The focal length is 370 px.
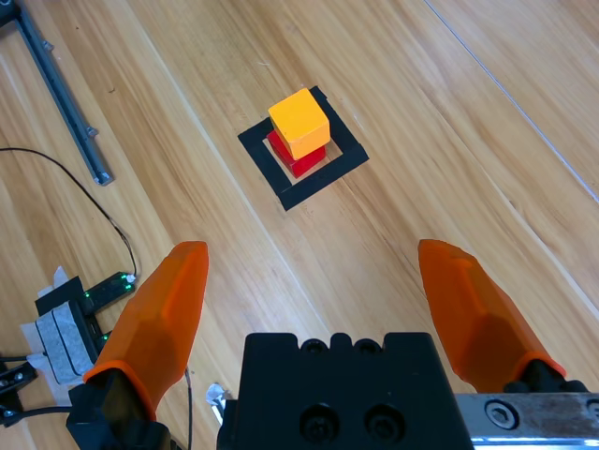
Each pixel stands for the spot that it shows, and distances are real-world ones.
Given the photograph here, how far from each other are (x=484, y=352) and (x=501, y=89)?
364 mm

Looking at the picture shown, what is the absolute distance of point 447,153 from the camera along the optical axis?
1.218 feet

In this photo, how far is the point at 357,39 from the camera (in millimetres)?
404

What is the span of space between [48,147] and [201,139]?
18.8 cm

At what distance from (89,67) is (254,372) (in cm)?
49.3

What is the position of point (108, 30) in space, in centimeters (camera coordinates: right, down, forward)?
(-23.4, -24.7, 44.4)

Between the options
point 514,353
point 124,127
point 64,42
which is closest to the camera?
point 514,353

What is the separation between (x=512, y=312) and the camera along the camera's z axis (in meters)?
0.10

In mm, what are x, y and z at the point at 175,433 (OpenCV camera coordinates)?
(-121, 195, 354)

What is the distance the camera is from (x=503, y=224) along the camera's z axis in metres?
0.35

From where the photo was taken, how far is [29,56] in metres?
0.45

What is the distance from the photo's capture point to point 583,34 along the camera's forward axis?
0.38 meters

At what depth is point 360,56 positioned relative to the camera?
40.0 centimetres

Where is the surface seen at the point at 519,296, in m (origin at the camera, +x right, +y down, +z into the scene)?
(0.207, 0.060, 0.341)

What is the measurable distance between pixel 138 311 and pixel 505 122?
1.293ft

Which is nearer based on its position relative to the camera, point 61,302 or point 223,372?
point 223,372

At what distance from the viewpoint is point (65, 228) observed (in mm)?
406

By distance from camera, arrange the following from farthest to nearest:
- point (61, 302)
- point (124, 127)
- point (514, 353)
point (124, 127), point (61, 302), point (514, 353)

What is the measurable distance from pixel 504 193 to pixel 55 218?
1.573 ft

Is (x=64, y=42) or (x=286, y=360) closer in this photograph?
(x=286, y=360)

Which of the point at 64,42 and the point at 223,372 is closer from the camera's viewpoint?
the point at 223,372

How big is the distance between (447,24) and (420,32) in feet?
0.10

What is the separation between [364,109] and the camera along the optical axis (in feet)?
1.28
